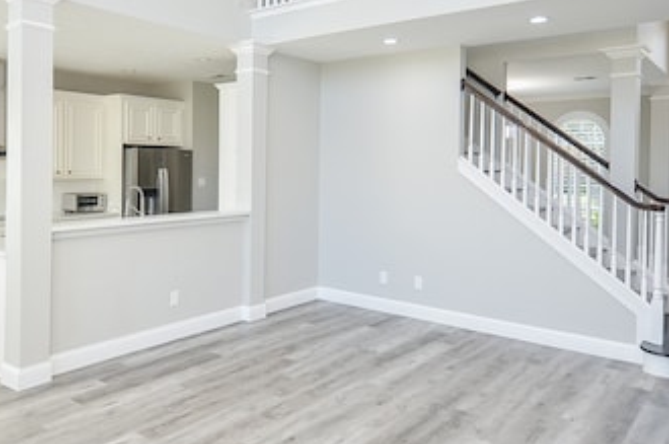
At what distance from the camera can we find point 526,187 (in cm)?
521

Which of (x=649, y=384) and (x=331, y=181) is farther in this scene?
(x=331, y=181)

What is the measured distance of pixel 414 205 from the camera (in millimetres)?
5708

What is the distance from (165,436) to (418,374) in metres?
1.89

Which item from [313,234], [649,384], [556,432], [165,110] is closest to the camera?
[556,432]

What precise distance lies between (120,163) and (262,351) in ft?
11.9

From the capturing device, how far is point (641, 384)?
13.8ft

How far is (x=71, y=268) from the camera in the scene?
405 cm

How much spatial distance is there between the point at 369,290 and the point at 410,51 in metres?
2.45

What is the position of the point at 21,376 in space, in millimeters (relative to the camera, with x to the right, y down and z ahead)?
(-2052, 1000, 3705)

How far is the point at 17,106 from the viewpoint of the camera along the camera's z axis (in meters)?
3.58

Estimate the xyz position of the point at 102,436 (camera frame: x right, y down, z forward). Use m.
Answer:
(-1.27, 1.16, 3.13)

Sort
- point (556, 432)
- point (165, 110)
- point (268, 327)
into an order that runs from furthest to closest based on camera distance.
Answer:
point (165, 110) > point (268, 327) > point (556, 432)

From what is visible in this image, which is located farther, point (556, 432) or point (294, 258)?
point (294, 258)

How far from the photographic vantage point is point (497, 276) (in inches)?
208

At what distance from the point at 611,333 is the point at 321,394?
2.47m

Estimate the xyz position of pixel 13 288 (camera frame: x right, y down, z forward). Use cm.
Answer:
(-212, 44, 370)

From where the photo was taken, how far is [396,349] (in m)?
4.80

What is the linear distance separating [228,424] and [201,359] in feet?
3.79

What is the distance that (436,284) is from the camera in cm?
563

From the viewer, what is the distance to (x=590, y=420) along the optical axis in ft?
11.8

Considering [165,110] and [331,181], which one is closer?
[331,181]

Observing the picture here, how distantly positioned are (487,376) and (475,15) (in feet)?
8.54
